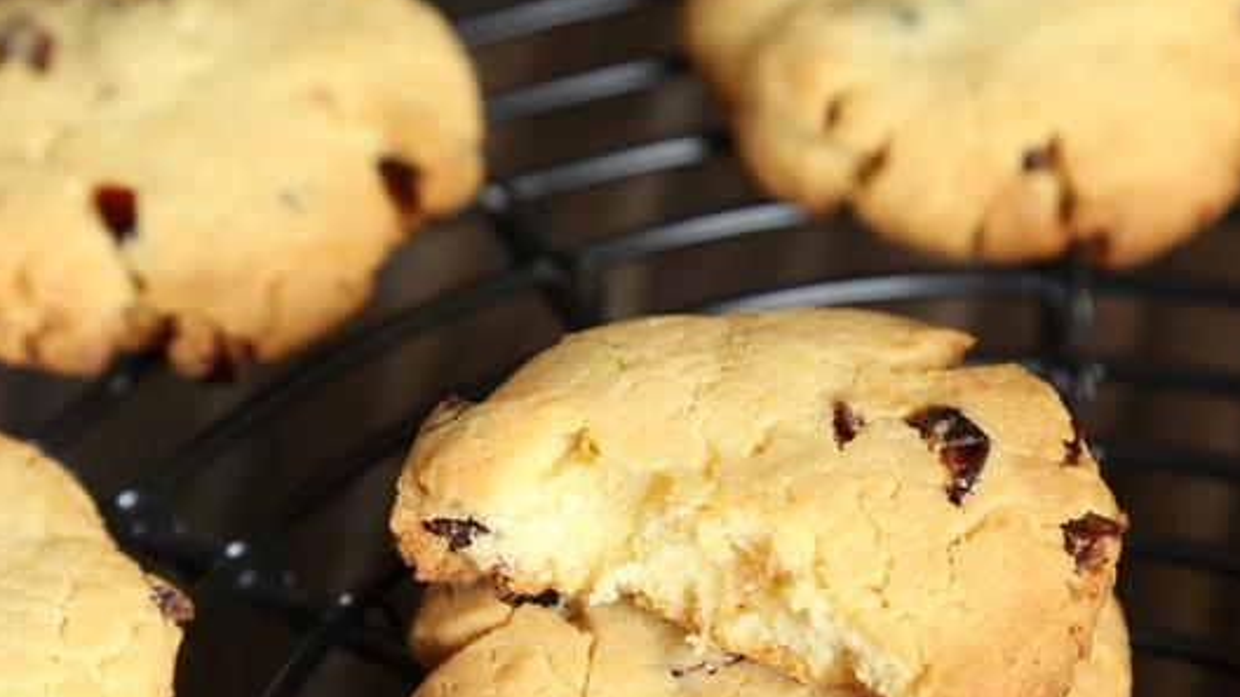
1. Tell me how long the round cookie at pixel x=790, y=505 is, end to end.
The object referred to as the round cookie at pixel x=790, y=505 is roughly 5.9 centimeters long.
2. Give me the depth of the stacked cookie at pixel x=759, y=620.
Along the camera's viewing axis, the stacked cookie at pixel x=759, y=620 is 32.7 centimeters out.
